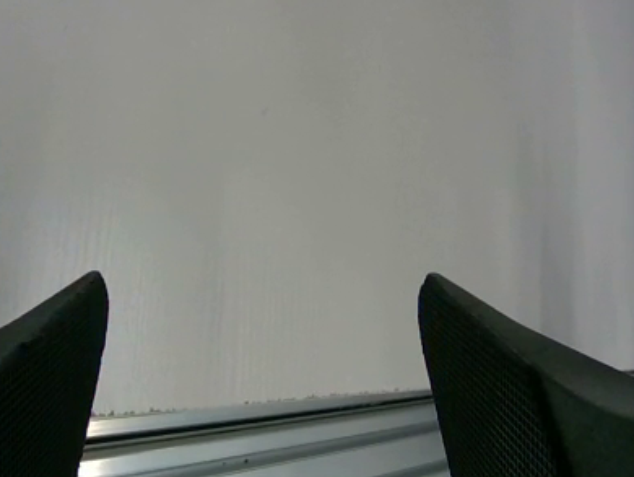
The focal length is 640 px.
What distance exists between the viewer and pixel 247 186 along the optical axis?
1.165 feet

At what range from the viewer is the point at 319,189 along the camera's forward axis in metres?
0.40

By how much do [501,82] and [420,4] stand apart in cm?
12.0

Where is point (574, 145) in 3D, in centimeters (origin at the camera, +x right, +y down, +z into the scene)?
(25.7, -9.3, 65.1)

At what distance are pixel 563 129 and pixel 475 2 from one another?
6.99 inches

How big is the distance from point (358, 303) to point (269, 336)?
7.7cm

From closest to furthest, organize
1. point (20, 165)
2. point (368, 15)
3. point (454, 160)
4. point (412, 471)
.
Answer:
point (20, 165)
point (368, 15)
point (412, 471)
point (454, 160)

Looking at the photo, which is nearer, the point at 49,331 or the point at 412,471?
the point at 49,331

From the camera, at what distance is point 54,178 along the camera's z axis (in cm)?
27.8

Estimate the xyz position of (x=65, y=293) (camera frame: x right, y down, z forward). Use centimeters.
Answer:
(-5.4, 1.2, 13.5)

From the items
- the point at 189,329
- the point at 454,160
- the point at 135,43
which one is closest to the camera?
the point at 135,43

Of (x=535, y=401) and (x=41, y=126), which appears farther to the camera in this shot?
(x=41, y=126)

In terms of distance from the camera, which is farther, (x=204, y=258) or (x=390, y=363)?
(x=390, y=363)

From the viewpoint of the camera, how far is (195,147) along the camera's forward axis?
1.087ft

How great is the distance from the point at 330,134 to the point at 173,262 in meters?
0.14

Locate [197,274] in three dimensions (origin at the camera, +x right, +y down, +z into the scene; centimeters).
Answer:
(-6.3, 1.9, 33.2)

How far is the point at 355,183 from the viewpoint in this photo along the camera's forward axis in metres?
0.42

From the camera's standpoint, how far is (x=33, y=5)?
272 millimetres

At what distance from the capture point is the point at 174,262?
1.057 feet

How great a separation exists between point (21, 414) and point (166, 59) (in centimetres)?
24.8

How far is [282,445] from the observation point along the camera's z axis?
0.37 metres

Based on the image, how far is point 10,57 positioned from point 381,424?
12.45 inches

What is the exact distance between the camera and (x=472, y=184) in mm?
516
